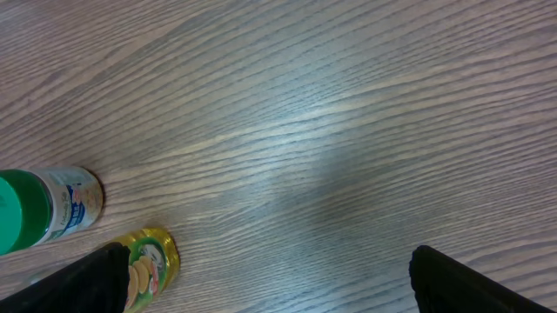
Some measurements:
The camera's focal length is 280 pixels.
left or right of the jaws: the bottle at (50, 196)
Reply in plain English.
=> Left.
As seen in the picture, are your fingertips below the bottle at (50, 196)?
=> Yes.
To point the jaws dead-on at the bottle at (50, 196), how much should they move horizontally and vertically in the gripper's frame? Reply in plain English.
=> You'd move 0.186 m left and 0.055 m down.
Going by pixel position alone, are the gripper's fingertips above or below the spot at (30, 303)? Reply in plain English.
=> In the camera image, the gripper's fingertips are above the spot at (30, 303).
